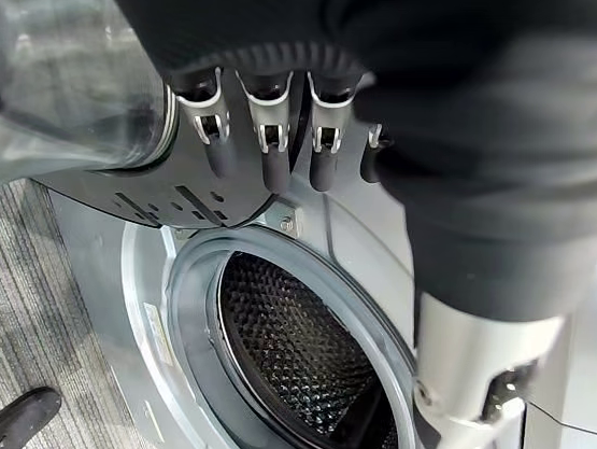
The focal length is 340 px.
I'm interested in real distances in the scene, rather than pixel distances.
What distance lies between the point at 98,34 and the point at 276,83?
0.401 feet

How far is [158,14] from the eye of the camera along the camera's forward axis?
0.248 ft

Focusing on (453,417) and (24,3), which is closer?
(453,417)

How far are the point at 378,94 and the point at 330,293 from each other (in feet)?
0.689

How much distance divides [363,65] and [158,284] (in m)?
0.462

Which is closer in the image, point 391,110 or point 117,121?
point 391,110

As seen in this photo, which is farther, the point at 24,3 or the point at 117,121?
the point at 117,121

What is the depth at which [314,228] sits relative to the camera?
26.6 centimetres

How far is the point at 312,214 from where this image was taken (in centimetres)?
26.2

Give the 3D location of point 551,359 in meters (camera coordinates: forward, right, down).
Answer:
(0.183, 0.148, 0.079)

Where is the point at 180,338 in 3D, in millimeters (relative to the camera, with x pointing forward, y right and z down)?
(479, -169, 164)

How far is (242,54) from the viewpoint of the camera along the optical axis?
0.077 meters

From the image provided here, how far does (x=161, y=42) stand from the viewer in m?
0.083

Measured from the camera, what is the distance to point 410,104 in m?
0.062

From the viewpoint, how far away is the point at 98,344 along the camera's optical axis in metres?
0.626

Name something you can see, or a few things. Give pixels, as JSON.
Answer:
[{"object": "open drum", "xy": [301, 369]}]

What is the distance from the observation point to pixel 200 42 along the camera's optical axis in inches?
3.10
